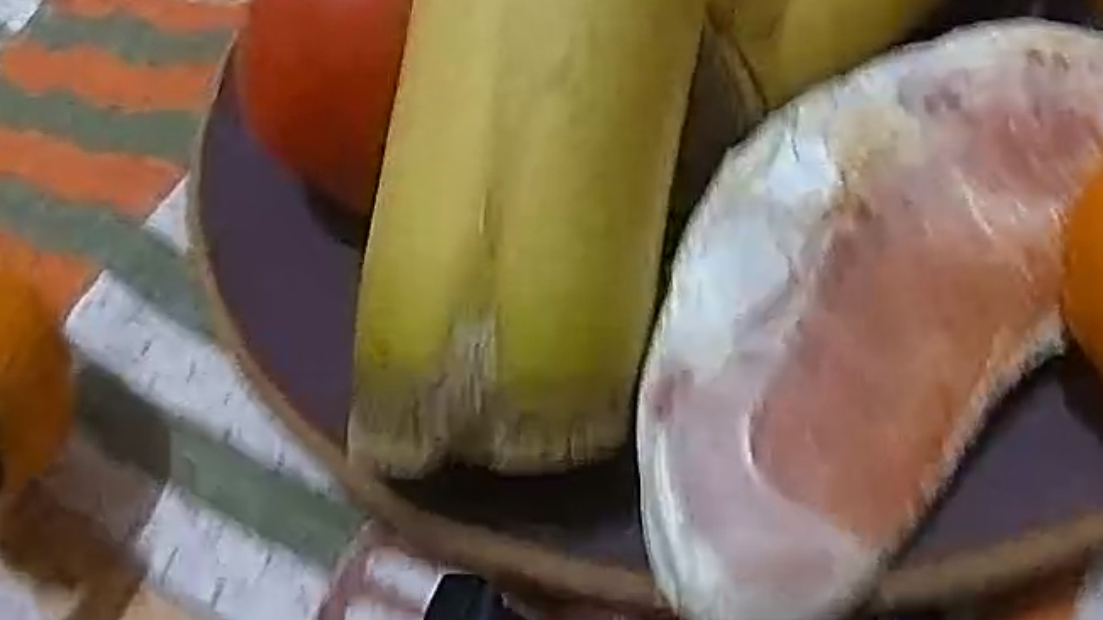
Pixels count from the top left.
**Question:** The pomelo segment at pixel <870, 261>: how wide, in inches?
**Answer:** 1.6 inches

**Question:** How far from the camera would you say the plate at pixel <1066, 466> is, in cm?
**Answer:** 10.9 centimetres

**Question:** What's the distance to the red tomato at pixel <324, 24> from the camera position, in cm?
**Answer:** 12.8 centimetres

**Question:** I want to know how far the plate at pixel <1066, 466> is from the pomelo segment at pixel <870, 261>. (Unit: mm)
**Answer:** 31 millimetres

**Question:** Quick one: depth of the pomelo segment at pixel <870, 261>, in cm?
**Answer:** 11.3 centimetres

